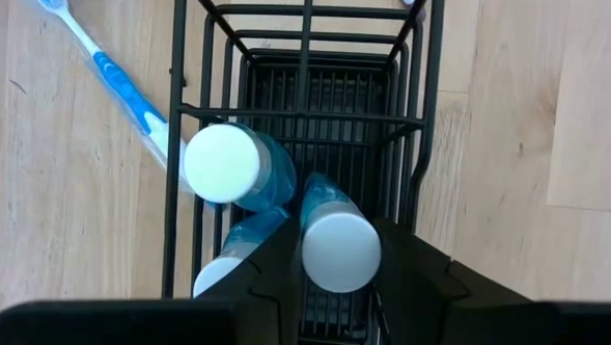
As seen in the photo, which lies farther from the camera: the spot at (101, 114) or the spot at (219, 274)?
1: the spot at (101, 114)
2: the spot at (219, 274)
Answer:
1
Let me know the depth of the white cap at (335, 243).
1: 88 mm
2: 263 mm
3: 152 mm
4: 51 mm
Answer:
1
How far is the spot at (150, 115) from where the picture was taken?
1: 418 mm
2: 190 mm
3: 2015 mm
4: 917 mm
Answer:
2
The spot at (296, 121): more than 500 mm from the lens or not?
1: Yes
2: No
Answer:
2
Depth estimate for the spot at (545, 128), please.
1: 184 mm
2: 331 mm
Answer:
1
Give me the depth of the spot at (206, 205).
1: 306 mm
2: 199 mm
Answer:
2
